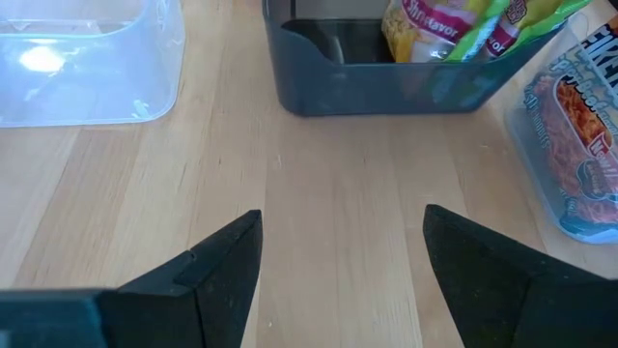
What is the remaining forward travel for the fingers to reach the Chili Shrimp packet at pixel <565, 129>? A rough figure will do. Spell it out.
one hundred seven millimetres
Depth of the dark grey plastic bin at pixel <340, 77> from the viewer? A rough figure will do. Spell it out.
two hundred fifteen millimetres
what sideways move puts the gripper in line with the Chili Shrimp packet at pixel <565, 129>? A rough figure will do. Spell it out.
one hundred sixty millimetres right
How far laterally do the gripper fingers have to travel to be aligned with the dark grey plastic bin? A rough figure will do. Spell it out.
eleven millimetres right
